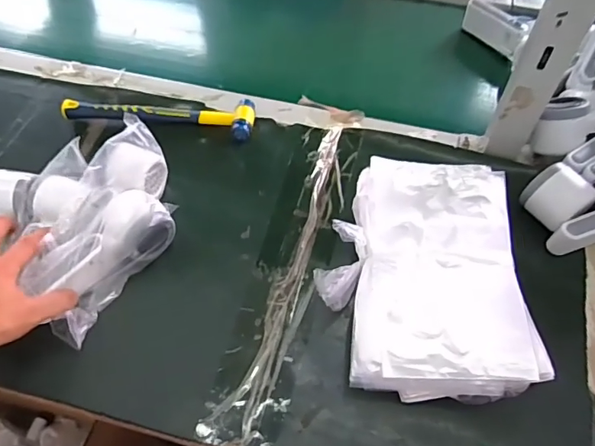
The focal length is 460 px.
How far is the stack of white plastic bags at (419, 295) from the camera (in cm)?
46.0
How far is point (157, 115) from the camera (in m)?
0.58
